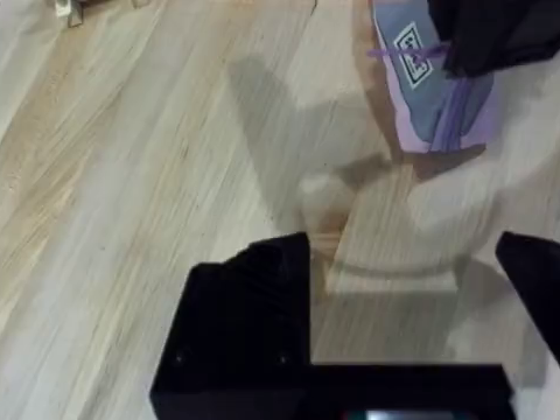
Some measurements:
Q1. What is the distance between the spot at pixel (x=91, y=48) and the bag at (x=433, y=93), measured point to point?
A1. Best guess: 12.4 in.

Q2. Estimate the distance from the camera to the spot at pixel (x=406, y=167).
A2. I'd estimate 12.6 in.

Q3. Depth-wise, which is further back, the spot at pixel (x=511, y=342) or the spot at pixel (x=118, y=102)?
A3. It would be the spot at pixel (x=118, y=102).

Q4. Is the spot at pixel (x=91, y=48) farther from the camera than the bag at (x=433, y=93), or is it the other way around?
A4. That would be the spot at pixel (x=91, y=48).

